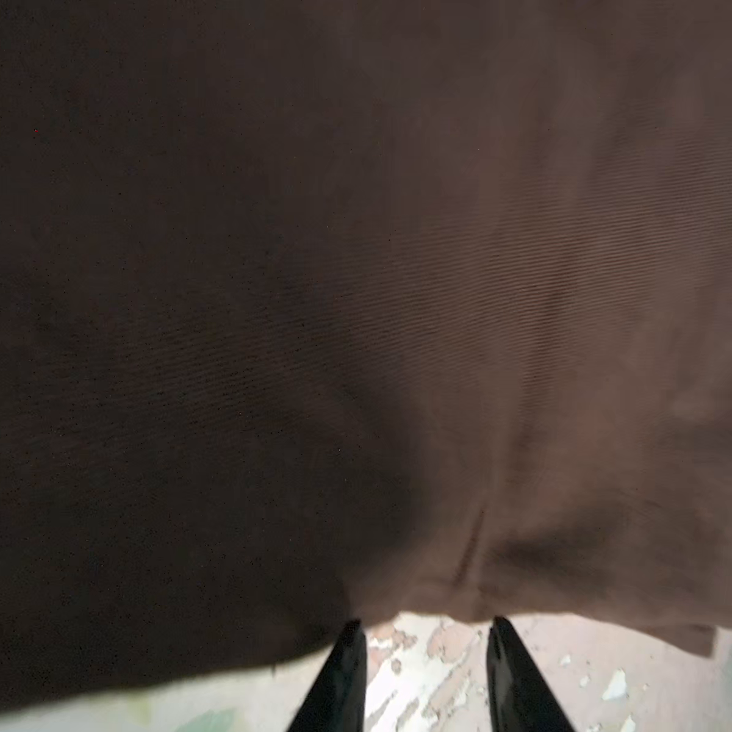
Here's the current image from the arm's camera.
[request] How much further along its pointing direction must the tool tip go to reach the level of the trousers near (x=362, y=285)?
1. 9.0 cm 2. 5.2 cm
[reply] 2. 5.2 cm
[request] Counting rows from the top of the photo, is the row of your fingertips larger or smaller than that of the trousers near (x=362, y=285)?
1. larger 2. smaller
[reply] 1. larger
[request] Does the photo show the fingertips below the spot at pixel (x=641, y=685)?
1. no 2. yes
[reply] 1. no
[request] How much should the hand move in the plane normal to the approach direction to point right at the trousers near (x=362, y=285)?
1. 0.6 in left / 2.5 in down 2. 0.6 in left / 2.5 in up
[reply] 2. 0.6 in left / 2.5 in up
